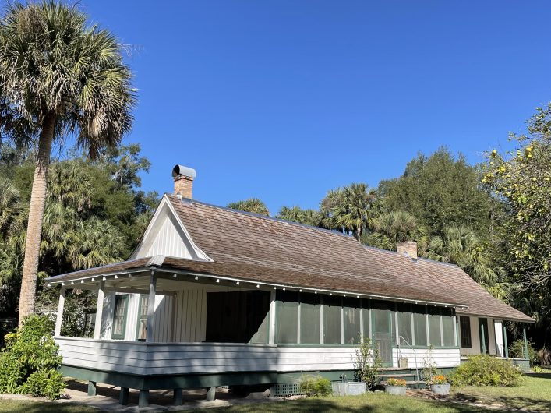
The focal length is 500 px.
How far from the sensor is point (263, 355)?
43.8ft

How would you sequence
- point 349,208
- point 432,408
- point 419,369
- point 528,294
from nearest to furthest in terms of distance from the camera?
point 432,408, point 419,369, point 528,294, point 349,208

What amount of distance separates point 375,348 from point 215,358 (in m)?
6.24

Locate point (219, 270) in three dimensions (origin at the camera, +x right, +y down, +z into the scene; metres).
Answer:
(-1.45, 1.66, 12.87)

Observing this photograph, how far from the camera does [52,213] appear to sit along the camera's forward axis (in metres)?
26.1

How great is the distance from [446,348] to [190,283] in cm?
1093

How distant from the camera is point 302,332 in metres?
14.5

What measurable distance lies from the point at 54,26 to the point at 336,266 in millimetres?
12688

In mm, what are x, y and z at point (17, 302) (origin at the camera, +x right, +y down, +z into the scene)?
(-15756, 5884, 30486)

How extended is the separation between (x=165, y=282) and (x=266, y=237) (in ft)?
15.7

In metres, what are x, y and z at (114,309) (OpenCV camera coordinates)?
(-6.14, 3.95, 19.07)

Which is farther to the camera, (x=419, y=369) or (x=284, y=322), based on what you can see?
(x=419, y=369)

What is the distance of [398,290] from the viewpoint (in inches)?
722

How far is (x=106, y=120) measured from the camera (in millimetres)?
16588

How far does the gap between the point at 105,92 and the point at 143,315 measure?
26.1ft

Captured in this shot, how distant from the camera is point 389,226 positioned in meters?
39.3

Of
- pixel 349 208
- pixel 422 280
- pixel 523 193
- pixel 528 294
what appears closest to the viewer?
pixel 523 193

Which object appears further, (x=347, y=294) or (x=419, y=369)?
(x=419, y=369)

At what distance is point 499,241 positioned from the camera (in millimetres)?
10397

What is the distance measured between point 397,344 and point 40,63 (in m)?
14.9

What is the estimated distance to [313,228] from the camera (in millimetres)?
21317

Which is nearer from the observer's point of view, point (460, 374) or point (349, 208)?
point (460, 374)

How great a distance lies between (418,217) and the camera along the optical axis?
51.7 meters
